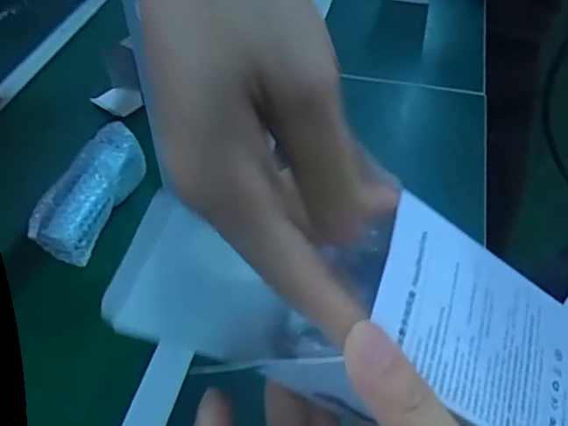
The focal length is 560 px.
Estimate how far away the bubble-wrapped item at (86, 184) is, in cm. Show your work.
Edges: (129, 129), (48, 252)
Physical size ≈ 17.8 cm
Size in the image = sqrt((129 - 48)^2 + (252 - 129)^2) = 147 px
Depth = focal length * physical size / size in the image = 560 * 17.8 / 147 = 67.8 cm
